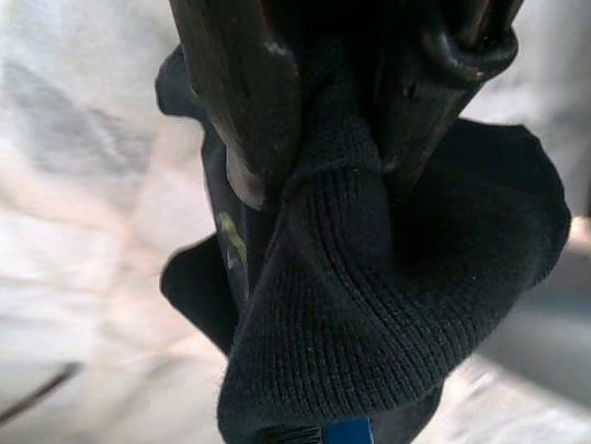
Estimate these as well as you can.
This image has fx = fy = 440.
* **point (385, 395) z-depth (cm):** 6.1
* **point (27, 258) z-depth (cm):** 80.4
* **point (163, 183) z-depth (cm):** 77.1
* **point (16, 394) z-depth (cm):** 91.2
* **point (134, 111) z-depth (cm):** 70.9
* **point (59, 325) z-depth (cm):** 86.2
